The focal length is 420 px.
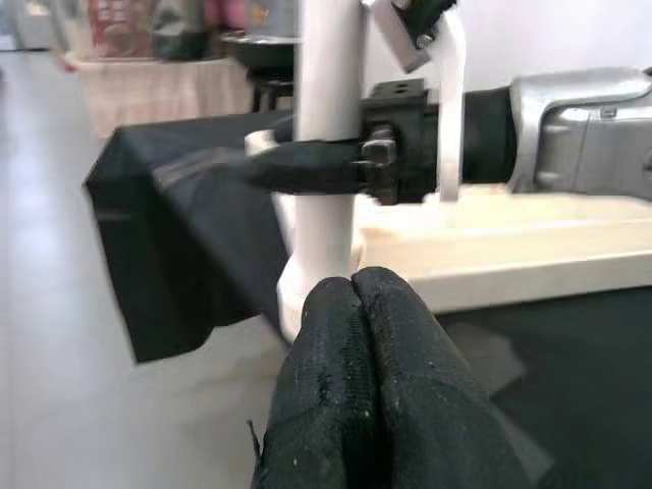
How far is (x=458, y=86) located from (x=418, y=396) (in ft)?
0.52

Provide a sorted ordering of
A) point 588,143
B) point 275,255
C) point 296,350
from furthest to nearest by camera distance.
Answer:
point 275,255 → point 588,143 → point 296,350

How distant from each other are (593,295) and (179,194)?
39.9cm

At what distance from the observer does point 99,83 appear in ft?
3.30

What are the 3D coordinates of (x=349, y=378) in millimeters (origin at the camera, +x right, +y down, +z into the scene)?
(3, 19, 62)

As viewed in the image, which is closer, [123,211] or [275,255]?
[275,255]

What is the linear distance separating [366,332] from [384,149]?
5.38 inches

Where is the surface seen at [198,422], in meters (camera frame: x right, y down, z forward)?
(-0.283, 0.357, 0.854)

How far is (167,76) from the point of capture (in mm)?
1096

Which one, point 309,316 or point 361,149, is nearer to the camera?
point 309,316

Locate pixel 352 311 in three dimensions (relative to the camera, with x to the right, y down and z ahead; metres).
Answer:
(0.004, 0.011, 0.075)

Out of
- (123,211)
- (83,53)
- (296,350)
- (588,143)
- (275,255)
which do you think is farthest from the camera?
(83,53)

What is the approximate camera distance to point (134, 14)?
1047 mm

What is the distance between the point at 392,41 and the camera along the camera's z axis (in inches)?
7.53

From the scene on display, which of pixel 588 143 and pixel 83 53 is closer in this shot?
pixel 588 143

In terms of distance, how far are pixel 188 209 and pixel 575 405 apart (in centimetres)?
36.5

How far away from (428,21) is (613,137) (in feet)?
0.31

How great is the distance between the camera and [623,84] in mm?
171

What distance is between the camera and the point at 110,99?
3.391ft

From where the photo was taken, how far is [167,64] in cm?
108.5

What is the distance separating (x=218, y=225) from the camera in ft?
1.27

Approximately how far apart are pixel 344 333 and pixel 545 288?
0.26 meters

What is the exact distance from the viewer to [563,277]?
0.28m
